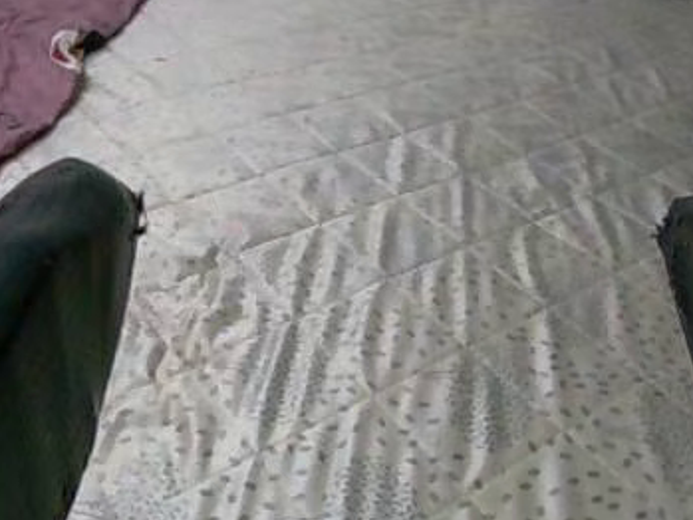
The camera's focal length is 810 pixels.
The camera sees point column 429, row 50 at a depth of 1052mm.
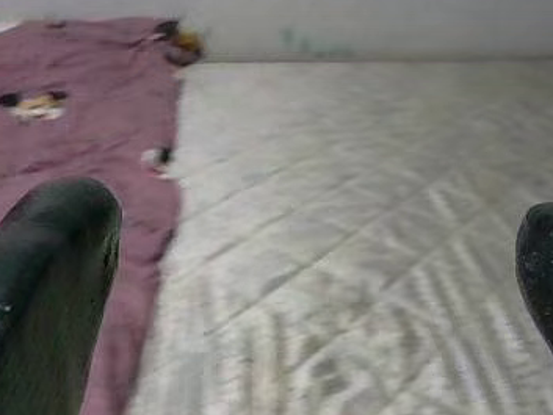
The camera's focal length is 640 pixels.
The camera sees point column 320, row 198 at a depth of 889mm.
